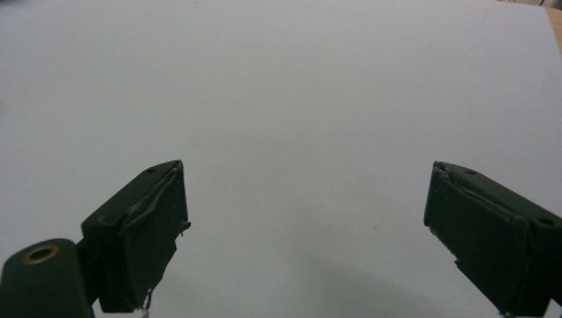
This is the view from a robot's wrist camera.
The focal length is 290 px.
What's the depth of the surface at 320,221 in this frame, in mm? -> Maybe 157 mm.
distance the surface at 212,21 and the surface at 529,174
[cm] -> Looks like 29.3 cm.
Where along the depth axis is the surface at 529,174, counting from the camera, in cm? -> About 17.4 cm from the camera.
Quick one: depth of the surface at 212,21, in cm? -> Somewhere near 29.4 cm.
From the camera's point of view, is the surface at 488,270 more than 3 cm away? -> yes
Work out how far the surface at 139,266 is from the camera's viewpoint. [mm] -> Around 67 mm.
